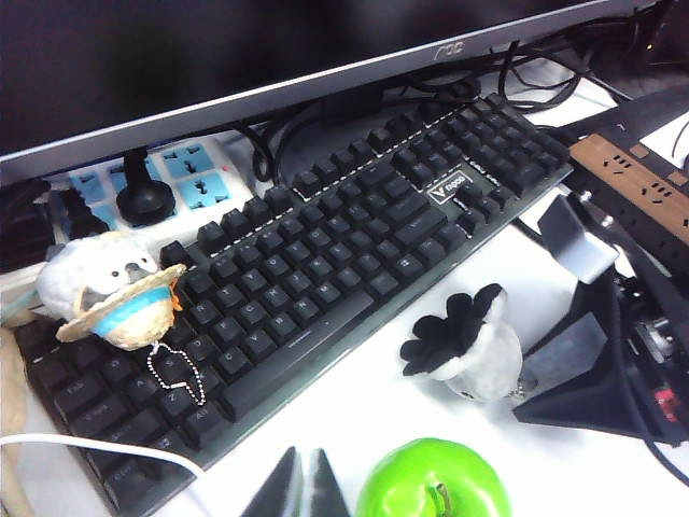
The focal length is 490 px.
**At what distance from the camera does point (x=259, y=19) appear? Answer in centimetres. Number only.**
25.6

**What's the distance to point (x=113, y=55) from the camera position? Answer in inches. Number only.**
9.1

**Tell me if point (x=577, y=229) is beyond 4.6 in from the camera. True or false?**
True

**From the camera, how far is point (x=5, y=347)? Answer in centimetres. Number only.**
27.7

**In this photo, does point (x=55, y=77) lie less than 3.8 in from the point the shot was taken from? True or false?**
False

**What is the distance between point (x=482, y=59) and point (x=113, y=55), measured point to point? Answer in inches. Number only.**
17.3

